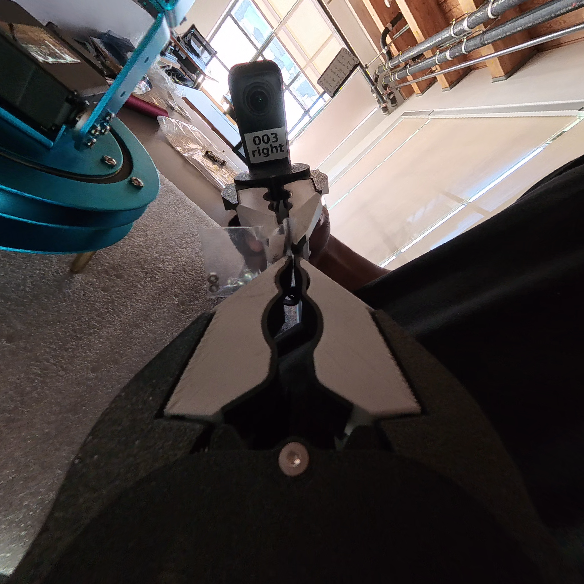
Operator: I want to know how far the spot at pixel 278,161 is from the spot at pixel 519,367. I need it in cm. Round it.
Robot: Taking depth into account, the spot at pixel 278,161 and the spot at pixel 519,367 are 26 centimetres apart.
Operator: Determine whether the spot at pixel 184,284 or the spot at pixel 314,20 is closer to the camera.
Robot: When the spot at pixel 184,284 and the spot at pixel 314,20 are compared by distance to the camera, the closer is the spot at pixel 184,284.
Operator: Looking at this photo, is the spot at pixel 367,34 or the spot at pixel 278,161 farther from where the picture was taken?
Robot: Of the pair the spot at pixel 367,34 and the spot at pixel 278,161, the one farther out is the spot at pixel 367,34.
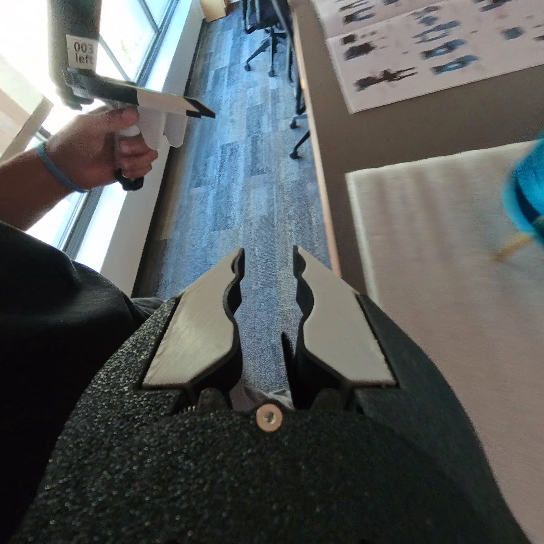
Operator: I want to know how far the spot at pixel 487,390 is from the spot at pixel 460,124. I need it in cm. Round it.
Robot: Taking depth into account, the spot at pixel 487,390 and the spot at pixel 460,124 are 27 centimetres apart.
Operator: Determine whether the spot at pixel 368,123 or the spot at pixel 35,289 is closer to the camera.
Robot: When the spot at pixel 368,123 and the spot at pixel 35,289 are compared by distance to the camera, the closer is the spot at pixel 35,289.
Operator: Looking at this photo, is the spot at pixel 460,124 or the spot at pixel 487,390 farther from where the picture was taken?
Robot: Of the pair the spot at pixel 460,124 and the spot at pixel 487,390, the one farther out is the spot at pixel 460,124.
